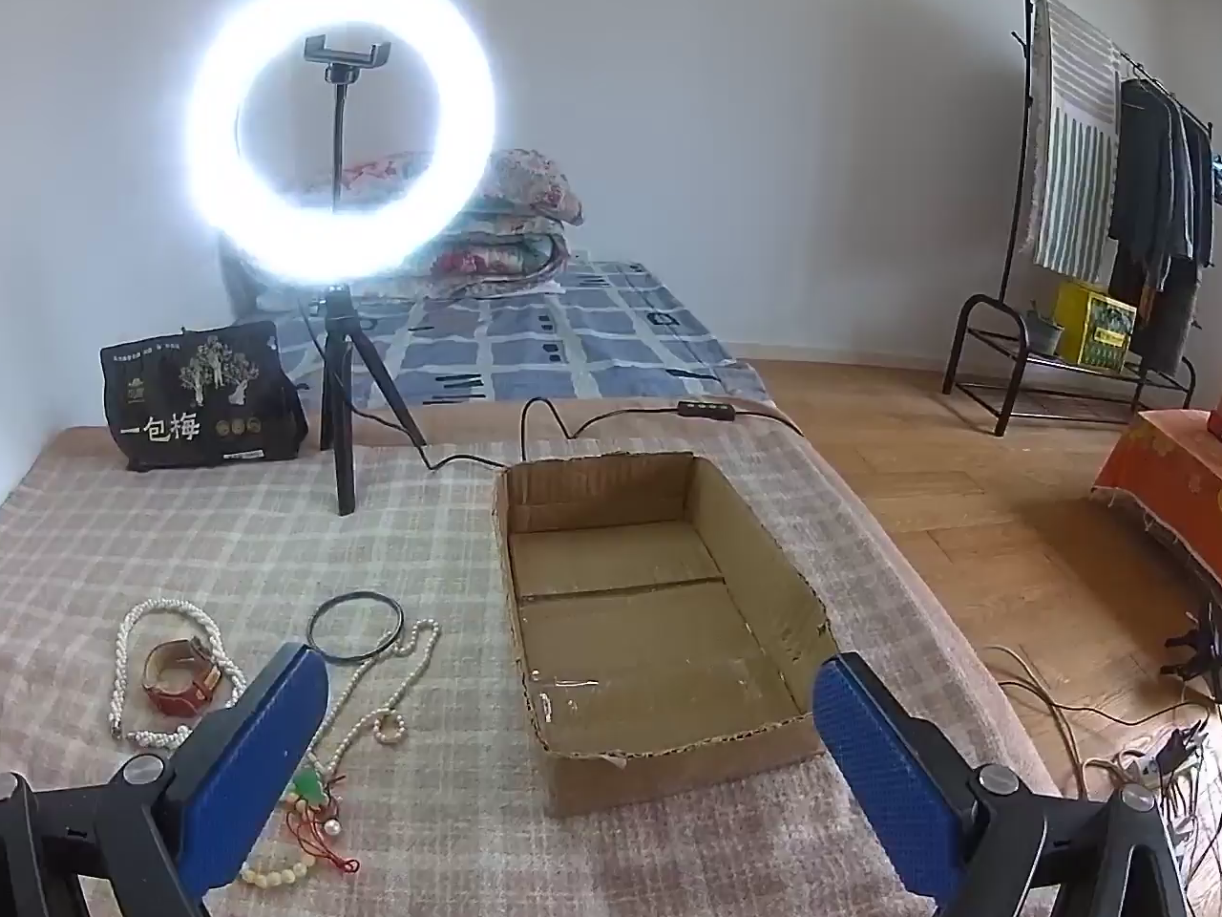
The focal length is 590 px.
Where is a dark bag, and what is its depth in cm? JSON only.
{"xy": [191, 396], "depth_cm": 53.5}
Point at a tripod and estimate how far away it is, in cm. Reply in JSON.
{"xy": [346, 331], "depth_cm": 50.2}
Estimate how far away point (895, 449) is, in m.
1.353
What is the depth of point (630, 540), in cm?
46.6
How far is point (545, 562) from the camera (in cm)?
44.0
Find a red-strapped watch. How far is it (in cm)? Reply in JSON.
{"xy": [176, 655], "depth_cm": 33.3}
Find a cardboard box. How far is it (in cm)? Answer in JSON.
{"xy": [668, 638], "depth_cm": 37.4}
